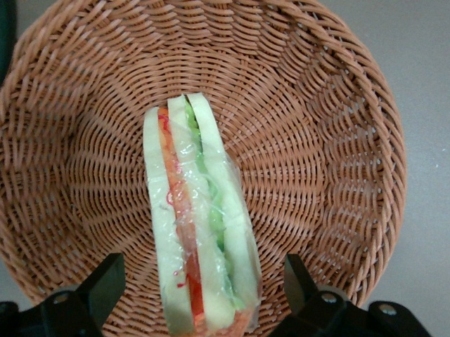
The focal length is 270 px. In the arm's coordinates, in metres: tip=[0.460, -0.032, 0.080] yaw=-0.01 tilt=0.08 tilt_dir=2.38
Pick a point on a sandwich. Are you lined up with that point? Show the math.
Sandwich: at (198, 232)
Spot straight below the gripper: (206, 259)
Error right in the picture ≈ 0.000 m
Error up in the picture ≈ 0.027 m
Picture right, in the arm's axes = (cos(yaw), sin(yaw)) = (cos(-0.01), sin(-0.01)) = (1.000, -0.010)
Picture up, in the arm's axes = (-sin(yaw), cos(yaw)) = (0.010, 1.000)
Move = error right × picture right + error up × picture up = 0.000 × (1.000, -0.010) + 0.027 × (0.010, 1.000) = (0.000, 0.027) m
New position = tip + move = (0.460, -0.032) + (0.000, 0.027) = (0.460, -0.005) m
Distance to move = √(0.000² + 0.027²) = 0.027 m
Lined up (within 0.02 m)? 0.027 ≥ 0.02, so no
